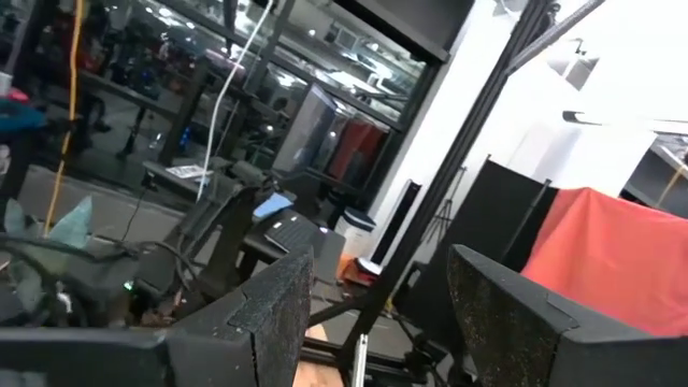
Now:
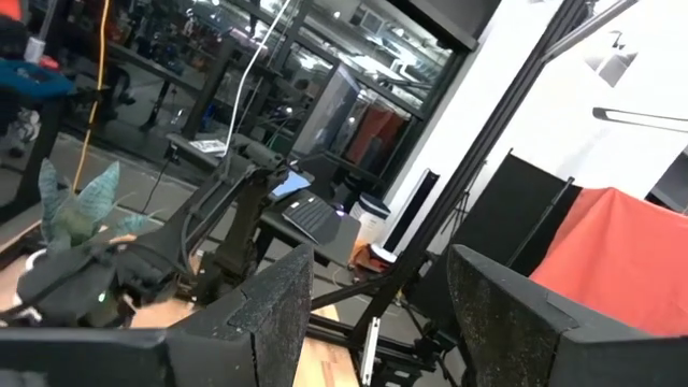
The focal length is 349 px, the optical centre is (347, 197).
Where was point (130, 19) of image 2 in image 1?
[102, 47]
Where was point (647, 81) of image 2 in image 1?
[610, 84]
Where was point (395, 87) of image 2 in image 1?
[373, 100]
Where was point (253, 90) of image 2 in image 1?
[231, 111]
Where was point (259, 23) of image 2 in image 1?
[234, 44]
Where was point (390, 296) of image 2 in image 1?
[377, 311]
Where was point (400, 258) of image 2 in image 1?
[387, 270]
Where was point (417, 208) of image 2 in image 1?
[401, 218]
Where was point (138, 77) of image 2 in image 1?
[113, 104]
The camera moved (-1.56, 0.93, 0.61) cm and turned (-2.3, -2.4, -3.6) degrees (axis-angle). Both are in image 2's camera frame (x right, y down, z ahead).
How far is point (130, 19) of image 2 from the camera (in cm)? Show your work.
In image 1: (102, 47)
Lens distortion: small
Corrected for the turn = (102, 47) rotated by (2.3, 2.4, 3.6) degrees = (129, 20)
Disparity in x = 129 - 130 = -1 px, too small to triangulate
Depth ≈ 314.4 cm
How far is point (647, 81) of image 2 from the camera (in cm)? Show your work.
In image 1: (610, 84)
Lens distortion: small
Corrected for the turn = (610, 84) rotated by (2.3, 2.4, 3.6) degrees = (645, 82)
Disparity in x = 645 - 647 = -2 px, too small to triangulate
Depth ≈ 282.7 cm
